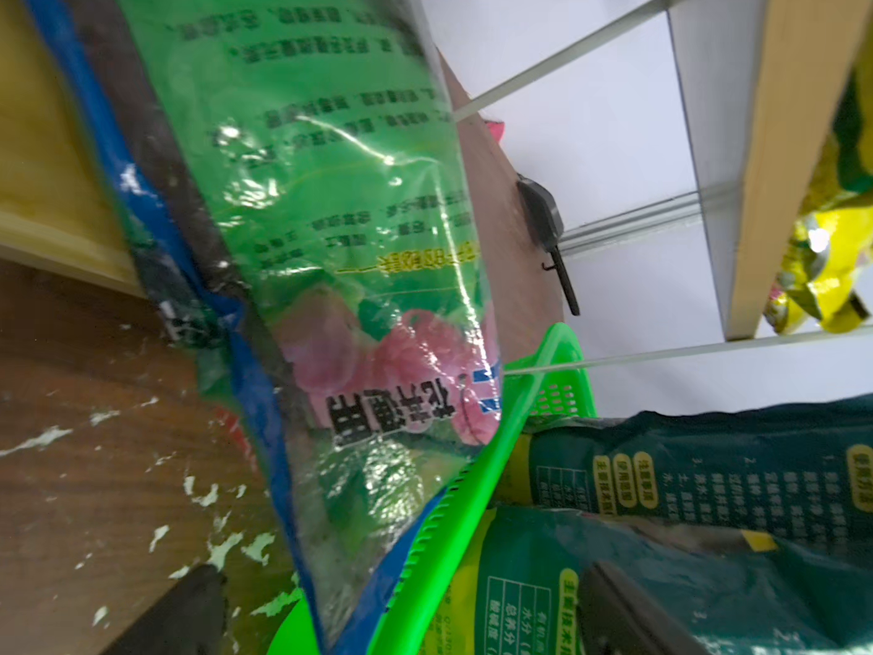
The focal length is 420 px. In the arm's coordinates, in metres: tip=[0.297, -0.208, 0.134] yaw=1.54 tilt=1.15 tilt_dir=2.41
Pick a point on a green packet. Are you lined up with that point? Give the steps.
Green packet: pixel (854, 643)
Where the gripper would land if lowered straight down: (338, 575)
Offset right in the image ~ 0.125 m
Offset up in the image ~ -0.026 m
Image right, in the arm's axes = (cos(yaw), sin(yaw)) = (cos(1.54), sin(1.54)) = (0.031, 1.000)
Image up, in the arm's axes = (-sin(yaw), cos(yaw)) = (-1.000, 0.031)
Move = offset right * image right + offset up * image up = 0.125 * (0.031, 1.000) + (-0.026) * (-1.000, 0.031) = (0.030, 0.124) m
New position = tip + move = (0.297, -0.208) + (0.030, 0.124) = (0.327, -0.084) m
Length of the move = sqrt(0.030**2 + 0.124**2) = 0.128 m
Lined up (within 0.02 m)? 0.128 >= 0.02, so no
